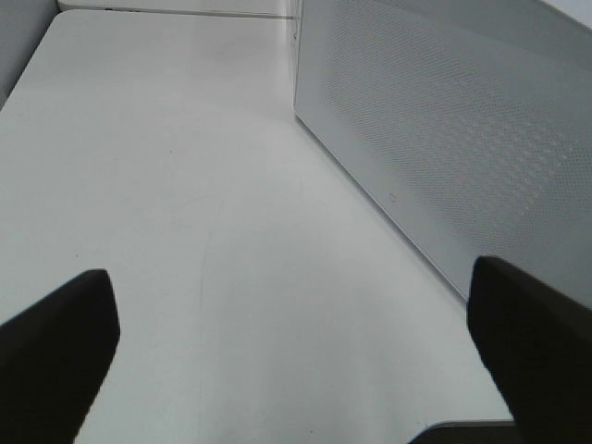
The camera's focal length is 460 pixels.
> Which is closer: pixel (45, 195), pixel (385, 88)?
A. pixel (385, 88)
B. pixel (45, 195)
A
> If I'm looking through this camera, how far away is the microwave at (444, 120)?
A. 34 centimeters
B. 55 centimeters
A
> Tell me which of pixel (581, 80) and pixel (272, 288) sits nearer to the lens.
A. pixel (272, 288)
B. pixel (581, 80)
B
> Pixel (581, 80) is how far from the microwave at (444, 120)?
A. 17 centimeters
B. 10 centimeters
B
> Find the depth of pixel (378, 118).
A. 19 centimeters
B. 40 centimeters
B
